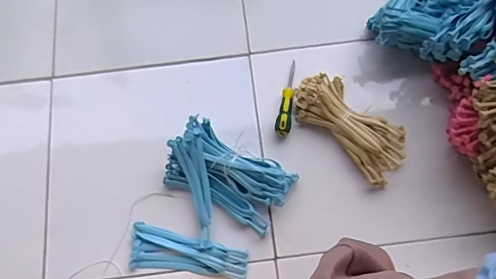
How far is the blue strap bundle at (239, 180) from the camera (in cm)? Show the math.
Endpoints: (175, 138), (282, 205)
Real span ~ 22.1 cm
Span in pixels = sqrt((282 - 175)**2 + (205 - 138)**2) = 126 px
Focal length ~ 430 px
Depth = focal length * real span / span in pixels = 430 * 22.1 / 126 = 75.4 cm
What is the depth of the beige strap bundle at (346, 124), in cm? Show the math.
Endpoints: (299, 84), (398, 166)
Real span ~ 23.6 cm
Span in pixels = sqrt((398 - 299)**2 + (166 - 84)**2) = 129 px
Depth = focal length * real span / span in pixels = 430 * 23.6 / 129 = 78.7 cm
